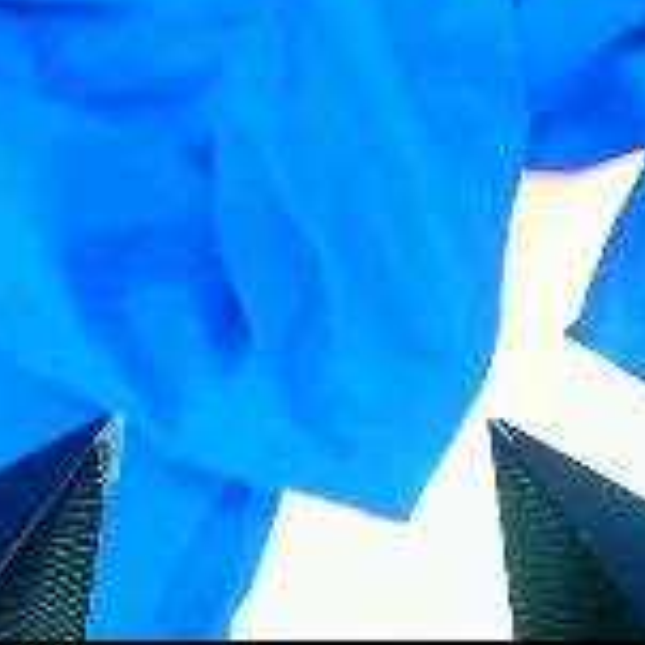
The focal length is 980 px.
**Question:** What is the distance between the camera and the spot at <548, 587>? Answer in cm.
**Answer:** 16.6 cm

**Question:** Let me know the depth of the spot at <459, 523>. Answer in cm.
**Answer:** 39.1 cm

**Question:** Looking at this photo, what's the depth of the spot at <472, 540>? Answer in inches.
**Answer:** 15.3 in

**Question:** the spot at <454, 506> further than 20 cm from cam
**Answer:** yes

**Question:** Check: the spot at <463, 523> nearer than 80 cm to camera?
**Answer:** yes

